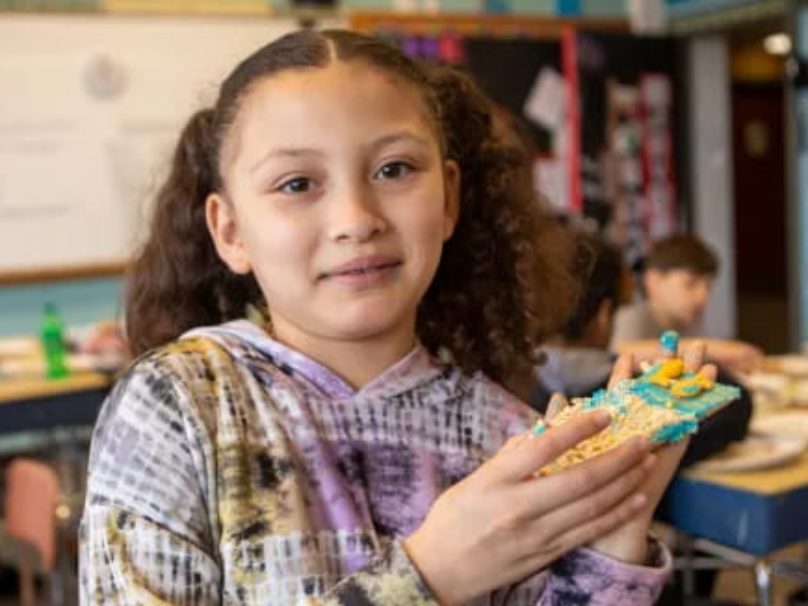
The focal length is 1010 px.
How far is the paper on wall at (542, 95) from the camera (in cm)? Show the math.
Endpoints: (548, 65), (548, 131)
Real span ≈ 35.4 cm
Span in pixels = 131 - 65 = 66 px
Depth = focal length × real span / span in pixels = 1010 × 35.4 / 66 = 541.7 cm
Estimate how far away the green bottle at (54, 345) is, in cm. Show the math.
Endpoints: (47, 303), (58, 378)
Real span ≈ 26.2 cm
Span in pixels = √((58 - 47)² + (378 - 303)²) = 76 px
Depth = focal length × real span / span in pixels = 1010 × 26.2 / 76 = 348.2 cm
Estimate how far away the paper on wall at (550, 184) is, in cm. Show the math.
Endpoints: (553, 158), (555, 209)
Real span ≈ 27.9 cm
Span in pixels = √((555 - 553)² + (209 - 158)²) = 51 px
Depth = focal length × real span / span in pixels = 1010 × 27.9 / 51 = 552.5 cm
